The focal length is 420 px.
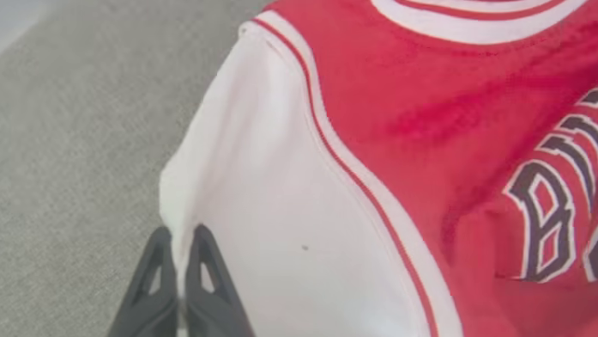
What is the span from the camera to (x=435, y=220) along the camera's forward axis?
195mm

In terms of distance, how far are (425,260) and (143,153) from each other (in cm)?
16.2

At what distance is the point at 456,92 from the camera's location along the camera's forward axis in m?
0.225

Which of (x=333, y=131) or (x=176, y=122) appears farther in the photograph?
(x=176, y=122)

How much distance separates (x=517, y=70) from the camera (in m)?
0.235

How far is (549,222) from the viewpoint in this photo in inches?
8.36

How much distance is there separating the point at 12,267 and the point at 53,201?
4.7 centimetres

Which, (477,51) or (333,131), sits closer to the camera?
(333,131)

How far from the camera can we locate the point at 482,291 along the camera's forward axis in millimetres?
190

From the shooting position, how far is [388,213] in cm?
18.7

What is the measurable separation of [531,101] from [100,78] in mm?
241

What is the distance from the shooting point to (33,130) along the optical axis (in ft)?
0.808

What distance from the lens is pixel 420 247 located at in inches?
7.28

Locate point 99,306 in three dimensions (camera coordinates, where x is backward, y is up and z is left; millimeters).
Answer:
(-215, -78, 112)

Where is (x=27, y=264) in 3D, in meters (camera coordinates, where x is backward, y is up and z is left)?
(-0.219, -0.056, 0.160)

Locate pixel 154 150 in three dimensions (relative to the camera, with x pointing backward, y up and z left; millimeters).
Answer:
(-242, 11, 86)

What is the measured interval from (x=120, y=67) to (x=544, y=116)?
0.237m

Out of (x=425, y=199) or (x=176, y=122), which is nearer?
(x=425, y=199)

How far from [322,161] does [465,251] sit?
2.83 inches

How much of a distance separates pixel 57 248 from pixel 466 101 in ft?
0.763

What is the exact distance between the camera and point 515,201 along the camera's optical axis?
0.678 ft
